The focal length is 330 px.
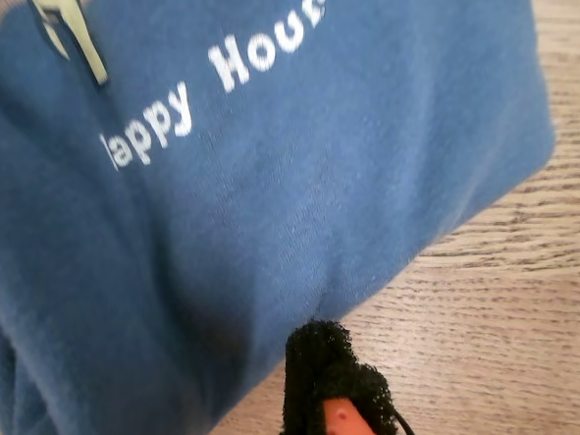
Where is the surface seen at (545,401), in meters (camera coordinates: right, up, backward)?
(0.079, -0.057, -0.106)

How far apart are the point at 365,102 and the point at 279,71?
0.97 inches

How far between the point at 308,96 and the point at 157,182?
1.94 inches

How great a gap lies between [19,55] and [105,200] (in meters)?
0.052

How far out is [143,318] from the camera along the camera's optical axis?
9.5 cm

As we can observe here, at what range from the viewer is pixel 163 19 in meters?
0.091

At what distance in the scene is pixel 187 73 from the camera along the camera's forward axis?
0.092m

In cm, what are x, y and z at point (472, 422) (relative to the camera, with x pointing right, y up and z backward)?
(5.8, -6.5, -10.9)

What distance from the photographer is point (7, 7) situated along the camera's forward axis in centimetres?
9.7

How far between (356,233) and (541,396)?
3.10 inches

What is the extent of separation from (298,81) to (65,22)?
72 mm

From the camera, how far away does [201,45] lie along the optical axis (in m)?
0.091

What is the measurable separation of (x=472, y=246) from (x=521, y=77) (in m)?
0.047

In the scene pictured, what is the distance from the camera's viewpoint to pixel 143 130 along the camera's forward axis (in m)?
0.095

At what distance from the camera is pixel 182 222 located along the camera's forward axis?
0.096 m

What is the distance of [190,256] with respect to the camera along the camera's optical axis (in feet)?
0.317

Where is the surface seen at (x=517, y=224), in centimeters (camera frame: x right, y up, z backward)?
(6.6, -0.2, -10.2)

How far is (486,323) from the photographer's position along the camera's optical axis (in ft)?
0.349
